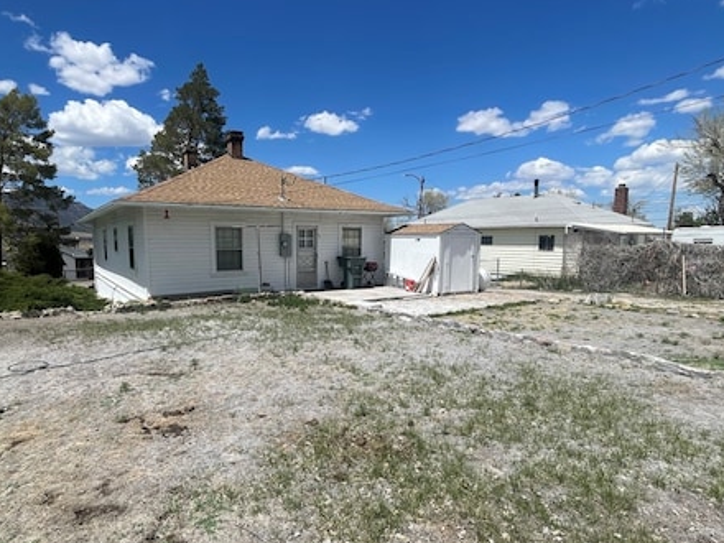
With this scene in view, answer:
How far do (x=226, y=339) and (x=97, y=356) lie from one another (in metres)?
1.89

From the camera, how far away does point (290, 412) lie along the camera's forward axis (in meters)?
4.27

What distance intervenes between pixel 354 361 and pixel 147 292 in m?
7.12

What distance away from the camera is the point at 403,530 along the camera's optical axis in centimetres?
261

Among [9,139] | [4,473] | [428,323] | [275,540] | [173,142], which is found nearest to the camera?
[275,540]

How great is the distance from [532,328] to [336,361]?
457 centimetres

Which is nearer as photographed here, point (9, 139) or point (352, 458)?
point (352, 458)

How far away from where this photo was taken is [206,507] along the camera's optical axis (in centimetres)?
270

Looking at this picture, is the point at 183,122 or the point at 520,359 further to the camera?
the point at 183,122

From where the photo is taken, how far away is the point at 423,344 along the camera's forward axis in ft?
23.6

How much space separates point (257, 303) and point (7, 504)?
27.3 feet

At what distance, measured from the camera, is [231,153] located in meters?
16.6

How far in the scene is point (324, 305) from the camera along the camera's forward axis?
36.0ft

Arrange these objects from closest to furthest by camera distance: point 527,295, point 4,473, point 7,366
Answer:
1. point 4,473
2. point 7,366
3. point 527,295

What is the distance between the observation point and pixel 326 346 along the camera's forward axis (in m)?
6.85

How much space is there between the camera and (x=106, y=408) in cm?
416

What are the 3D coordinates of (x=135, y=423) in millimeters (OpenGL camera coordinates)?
(-2074, -1394, -3878)

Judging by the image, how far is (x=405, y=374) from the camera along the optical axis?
18.3 feet

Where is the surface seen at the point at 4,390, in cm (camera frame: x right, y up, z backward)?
(-399, -133, -457)

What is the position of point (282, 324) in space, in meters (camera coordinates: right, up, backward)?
(-1.53, -1.01, -8.33)

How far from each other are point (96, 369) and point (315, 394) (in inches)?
116

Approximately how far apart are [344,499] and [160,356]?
422cm
